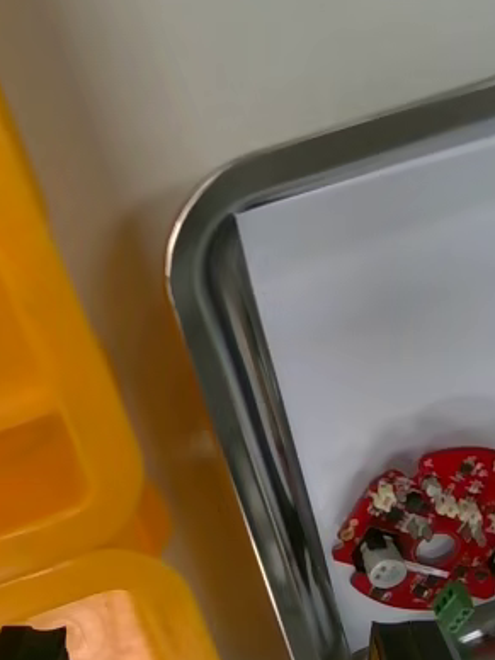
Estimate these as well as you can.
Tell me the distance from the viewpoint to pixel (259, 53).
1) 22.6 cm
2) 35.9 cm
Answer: 1
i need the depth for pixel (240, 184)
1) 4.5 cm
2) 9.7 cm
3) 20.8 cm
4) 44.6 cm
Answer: 3
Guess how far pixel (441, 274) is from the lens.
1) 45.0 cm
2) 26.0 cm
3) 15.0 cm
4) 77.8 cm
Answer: 2
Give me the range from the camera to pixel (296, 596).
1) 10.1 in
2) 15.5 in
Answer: 1
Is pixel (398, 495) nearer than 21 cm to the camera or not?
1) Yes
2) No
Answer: 2
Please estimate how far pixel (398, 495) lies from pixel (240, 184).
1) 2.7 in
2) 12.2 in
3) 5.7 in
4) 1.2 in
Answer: 3
